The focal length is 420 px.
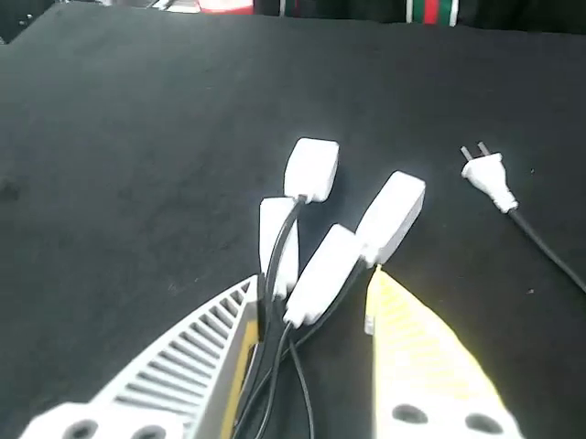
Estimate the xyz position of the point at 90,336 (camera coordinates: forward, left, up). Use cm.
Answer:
(23.2, 10.7, -6.8)

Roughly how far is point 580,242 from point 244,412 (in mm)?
210

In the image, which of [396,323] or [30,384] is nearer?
[396,323]

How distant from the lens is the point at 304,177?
254 mm

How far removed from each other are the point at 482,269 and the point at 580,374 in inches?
2.62

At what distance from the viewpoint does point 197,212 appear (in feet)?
0.907

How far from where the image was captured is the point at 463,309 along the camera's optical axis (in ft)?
0.735

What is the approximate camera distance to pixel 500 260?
0.786 ft

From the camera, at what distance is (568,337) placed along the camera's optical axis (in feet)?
0.692

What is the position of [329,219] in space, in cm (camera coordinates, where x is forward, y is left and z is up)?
(26.5, -2.9, -0.3)

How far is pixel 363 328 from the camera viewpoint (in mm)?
222

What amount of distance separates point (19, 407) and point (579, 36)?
1.609 feet

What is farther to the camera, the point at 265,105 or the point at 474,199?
the point at 265,105

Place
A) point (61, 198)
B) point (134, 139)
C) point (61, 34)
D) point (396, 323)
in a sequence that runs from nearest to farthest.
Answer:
point (396, 323) → point (61, 198) → point (134, 139) → point (61, 34)

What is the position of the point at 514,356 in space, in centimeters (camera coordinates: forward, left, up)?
(20.8, -11.5, -7.1)

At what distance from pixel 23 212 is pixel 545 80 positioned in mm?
401

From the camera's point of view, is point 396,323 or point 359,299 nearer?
point 396,323

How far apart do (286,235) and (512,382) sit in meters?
0.131

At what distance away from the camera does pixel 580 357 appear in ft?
0.673

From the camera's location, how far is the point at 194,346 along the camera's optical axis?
0.306 feet

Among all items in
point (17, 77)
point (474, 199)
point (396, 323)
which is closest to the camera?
point (396, 323)

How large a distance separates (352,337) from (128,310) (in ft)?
0.416

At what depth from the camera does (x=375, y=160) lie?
0.291 m
